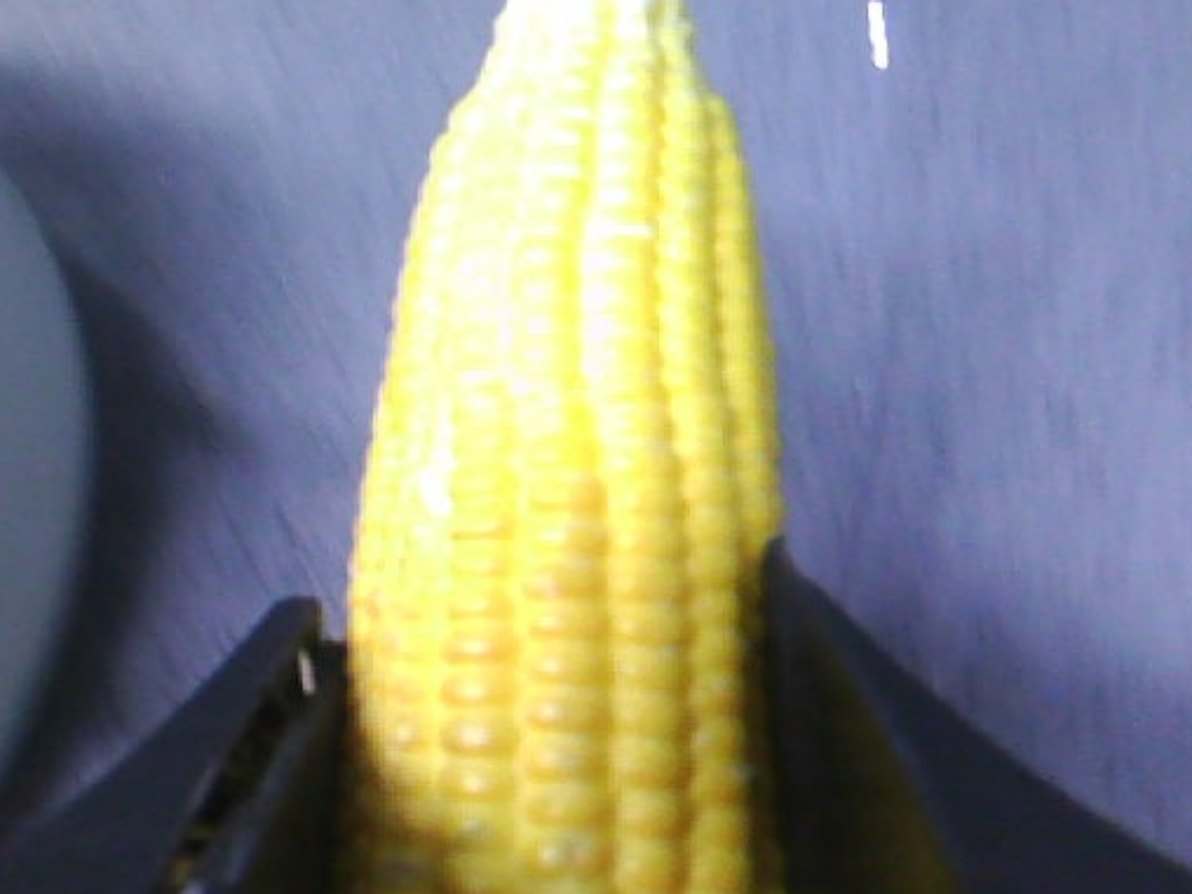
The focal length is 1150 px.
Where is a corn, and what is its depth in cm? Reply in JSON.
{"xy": [571, 508], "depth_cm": 9.6}
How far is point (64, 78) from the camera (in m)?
0.354
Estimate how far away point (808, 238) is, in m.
0.287
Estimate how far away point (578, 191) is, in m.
0.112
